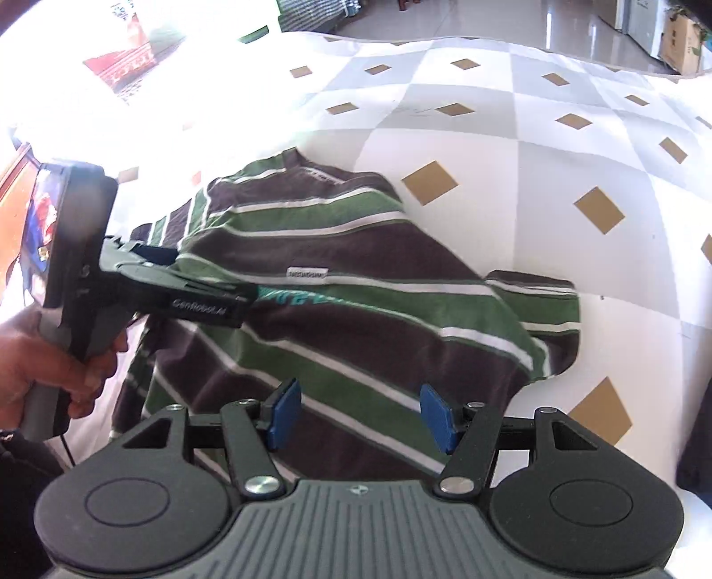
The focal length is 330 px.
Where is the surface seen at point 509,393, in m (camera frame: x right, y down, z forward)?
(0.089, 0.049, 0.177)

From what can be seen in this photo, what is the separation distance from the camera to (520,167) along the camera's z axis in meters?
0.28

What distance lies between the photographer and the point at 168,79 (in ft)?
2.02

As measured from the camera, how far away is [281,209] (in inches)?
12.02

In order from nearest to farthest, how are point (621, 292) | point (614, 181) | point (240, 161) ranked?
point (621, 292) → point (614, 181) → point (240, 161)

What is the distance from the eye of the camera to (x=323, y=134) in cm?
37.7

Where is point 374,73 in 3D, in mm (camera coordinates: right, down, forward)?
(31, -441, 507)

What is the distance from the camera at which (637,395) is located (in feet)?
0.56

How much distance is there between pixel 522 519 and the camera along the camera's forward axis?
44 mm

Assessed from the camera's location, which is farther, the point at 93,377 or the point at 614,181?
the point at 614,181

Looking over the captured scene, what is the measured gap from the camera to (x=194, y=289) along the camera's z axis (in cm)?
18.5

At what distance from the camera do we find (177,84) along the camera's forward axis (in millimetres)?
614

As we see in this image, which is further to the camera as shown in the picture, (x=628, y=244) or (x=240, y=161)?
(x=240, y=161)

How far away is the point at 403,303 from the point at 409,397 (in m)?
0.06

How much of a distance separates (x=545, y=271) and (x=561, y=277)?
1.4 cm

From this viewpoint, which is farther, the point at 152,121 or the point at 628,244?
the point at 152,121

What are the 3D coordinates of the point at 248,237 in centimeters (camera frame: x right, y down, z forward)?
(-10.6, -7.0, 30.2)

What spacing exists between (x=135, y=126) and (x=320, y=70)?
1.398ft

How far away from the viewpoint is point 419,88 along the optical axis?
0.43 metres

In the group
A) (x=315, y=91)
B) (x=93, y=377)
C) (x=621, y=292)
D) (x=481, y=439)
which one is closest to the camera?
(x=481, y=439)

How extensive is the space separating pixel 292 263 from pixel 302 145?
19.9cm

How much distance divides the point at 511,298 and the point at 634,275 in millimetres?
124

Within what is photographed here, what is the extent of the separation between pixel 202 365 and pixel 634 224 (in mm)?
394
